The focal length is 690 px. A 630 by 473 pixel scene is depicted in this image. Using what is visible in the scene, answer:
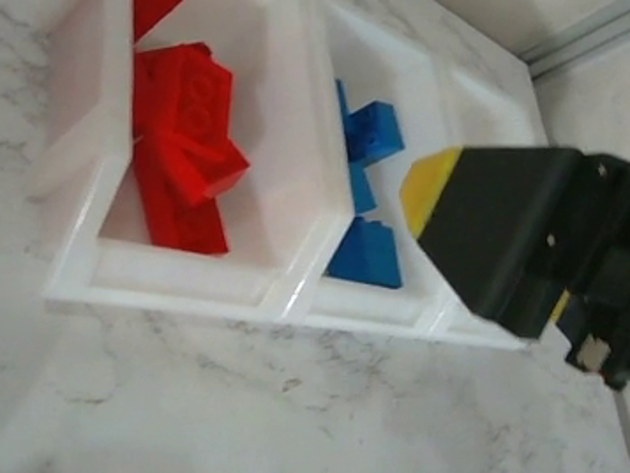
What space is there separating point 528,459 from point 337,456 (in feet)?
0.673

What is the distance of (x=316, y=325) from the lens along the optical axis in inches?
14.51

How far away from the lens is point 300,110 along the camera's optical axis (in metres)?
0.345

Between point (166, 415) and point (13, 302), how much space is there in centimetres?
8.6

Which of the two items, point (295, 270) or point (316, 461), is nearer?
point (295, 270)

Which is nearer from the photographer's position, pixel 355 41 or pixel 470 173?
pixel 470 173

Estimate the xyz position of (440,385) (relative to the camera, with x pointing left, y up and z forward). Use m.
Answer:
(-0.084, -0.100, 0.477)

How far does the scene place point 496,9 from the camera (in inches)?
29.75

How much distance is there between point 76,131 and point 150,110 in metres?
0.042

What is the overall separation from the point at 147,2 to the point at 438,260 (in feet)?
0.614

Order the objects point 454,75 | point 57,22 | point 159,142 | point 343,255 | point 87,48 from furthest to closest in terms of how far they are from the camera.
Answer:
1. point 454,75
2. point 343,255
3. point 57,22
4. point 159,142
5. point 87,48

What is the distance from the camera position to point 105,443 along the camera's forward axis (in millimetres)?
292

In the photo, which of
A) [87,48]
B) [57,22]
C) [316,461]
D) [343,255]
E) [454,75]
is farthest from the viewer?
[454,75]

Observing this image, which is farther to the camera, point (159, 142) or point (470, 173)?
point (159, 142)

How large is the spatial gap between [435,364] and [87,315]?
25.8 centimetres

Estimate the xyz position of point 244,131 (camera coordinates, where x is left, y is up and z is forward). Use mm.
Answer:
(38, 57, 371)

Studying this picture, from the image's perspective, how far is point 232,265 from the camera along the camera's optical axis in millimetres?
314

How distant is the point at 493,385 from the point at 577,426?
12.6 cm

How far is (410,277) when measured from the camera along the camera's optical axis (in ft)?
1.413

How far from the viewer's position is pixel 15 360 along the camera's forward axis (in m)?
0.276

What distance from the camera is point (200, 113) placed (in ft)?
0.996

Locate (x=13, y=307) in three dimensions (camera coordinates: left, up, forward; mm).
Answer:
(125, -30, 281)

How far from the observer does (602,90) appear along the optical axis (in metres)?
0.792
